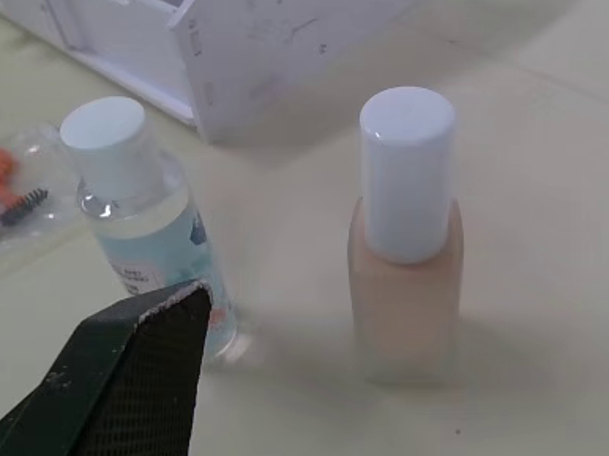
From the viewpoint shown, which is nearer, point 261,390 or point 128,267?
point 128,267

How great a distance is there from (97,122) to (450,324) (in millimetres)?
121

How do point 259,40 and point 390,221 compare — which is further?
point 259,40

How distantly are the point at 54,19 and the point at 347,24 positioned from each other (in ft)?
0.540

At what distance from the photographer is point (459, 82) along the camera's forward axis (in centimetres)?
34.7

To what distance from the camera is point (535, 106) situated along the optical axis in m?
0.326

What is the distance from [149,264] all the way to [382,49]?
0.784ft

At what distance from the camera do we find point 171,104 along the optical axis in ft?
1.064

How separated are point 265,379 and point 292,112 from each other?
16.3 centimetres

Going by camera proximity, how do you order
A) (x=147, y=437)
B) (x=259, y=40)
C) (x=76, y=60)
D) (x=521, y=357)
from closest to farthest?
(x=147, y=437) < (x=521, y=357) < (x=259, y=40) < (x=76, y=60)

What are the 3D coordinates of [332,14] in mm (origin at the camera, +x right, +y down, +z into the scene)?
(16, -117, 342)

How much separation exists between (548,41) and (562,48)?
0.42 inches

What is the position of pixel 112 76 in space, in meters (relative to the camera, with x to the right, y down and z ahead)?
(-0.104, -0.083, 0.353)

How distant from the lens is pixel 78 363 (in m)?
0.070

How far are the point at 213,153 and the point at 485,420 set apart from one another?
190 millimetres

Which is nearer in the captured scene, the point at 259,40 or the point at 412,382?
the point at 412,382

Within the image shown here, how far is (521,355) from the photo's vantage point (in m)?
0.223

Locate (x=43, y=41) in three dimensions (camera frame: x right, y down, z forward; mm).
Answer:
(-165, -118, 411)

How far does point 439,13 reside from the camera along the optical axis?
0.397m

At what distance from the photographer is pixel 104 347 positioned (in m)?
0.072

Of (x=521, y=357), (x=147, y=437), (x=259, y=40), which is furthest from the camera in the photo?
(x=259, y=40)

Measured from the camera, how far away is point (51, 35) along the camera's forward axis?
378mm

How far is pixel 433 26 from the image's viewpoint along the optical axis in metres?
0.388
